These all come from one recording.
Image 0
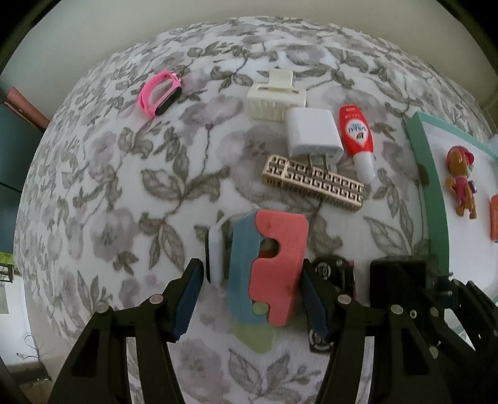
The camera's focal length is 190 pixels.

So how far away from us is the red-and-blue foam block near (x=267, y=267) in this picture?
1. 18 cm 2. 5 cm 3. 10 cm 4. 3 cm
3
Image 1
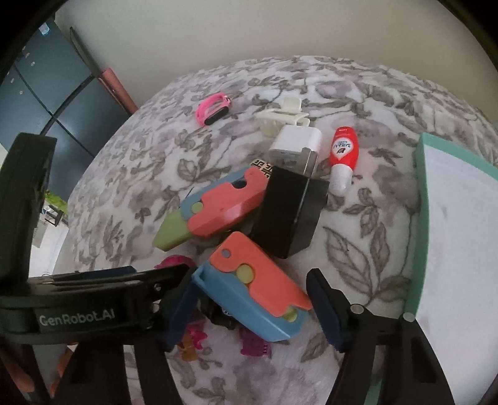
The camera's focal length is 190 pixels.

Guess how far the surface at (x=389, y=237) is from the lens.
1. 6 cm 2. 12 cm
2
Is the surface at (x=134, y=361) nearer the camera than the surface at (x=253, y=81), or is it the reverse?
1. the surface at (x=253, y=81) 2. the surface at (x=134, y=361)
2
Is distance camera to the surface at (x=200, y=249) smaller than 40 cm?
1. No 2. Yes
2
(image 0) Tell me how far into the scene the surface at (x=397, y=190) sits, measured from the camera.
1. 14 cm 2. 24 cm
1
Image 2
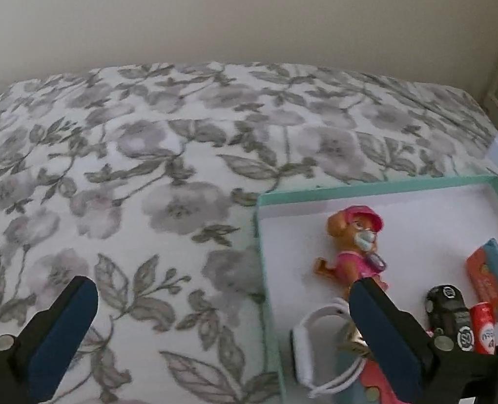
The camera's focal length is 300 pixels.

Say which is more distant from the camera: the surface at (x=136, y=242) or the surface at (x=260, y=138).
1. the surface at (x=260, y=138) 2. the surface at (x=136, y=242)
1
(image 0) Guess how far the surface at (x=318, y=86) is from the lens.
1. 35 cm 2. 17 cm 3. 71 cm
2
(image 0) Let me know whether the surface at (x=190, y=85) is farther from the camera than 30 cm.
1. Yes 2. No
2
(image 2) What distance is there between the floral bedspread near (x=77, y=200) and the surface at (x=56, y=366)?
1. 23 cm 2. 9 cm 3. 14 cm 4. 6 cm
1
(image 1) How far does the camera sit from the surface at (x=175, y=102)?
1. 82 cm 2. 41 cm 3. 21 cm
2
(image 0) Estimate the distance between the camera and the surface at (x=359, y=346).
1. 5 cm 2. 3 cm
1
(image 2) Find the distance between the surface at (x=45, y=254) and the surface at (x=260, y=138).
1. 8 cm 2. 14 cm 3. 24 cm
3
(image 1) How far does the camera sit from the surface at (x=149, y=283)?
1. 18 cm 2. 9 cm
2
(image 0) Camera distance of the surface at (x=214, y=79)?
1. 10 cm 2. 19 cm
2
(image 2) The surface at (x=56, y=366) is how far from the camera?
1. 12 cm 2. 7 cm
2
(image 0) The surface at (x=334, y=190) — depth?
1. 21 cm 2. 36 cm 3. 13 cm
3
